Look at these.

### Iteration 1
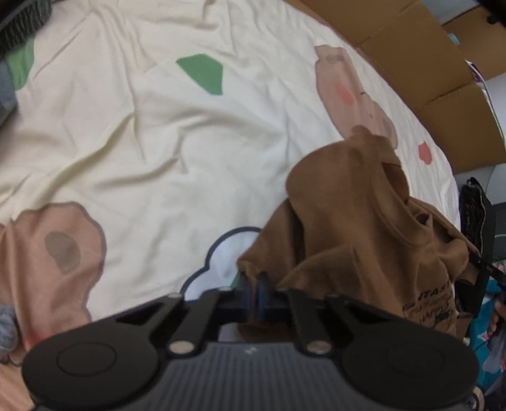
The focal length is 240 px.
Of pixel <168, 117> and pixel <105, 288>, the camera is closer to pixel <105, 288>.
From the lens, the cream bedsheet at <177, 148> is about 6.6 in away.
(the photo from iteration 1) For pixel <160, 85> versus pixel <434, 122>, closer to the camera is pixel <160, 85>.

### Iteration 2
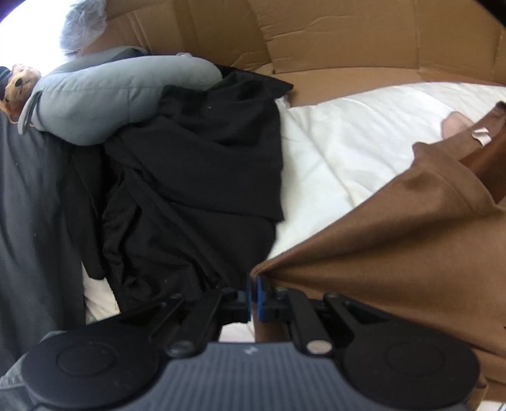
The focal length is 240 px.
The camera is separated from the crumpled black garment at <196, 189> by 7.0 in.
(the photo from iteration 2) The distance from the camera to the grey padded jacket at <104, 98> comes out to 6.3 in.
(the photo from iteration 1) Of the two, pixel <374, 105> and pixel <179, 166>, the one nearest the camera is pixel <179, 166>.
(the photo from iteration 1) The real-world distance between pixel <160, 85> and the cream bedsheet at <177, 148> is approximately 2.5 in.
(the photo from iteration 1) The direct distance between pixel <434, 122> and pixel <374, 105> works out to 11.4 in.
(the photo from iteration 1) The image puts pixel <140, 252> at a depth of 5.8 in.
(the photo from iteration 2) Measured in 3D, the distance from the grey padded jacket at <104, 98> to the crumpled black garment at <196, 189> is 5.0 in.
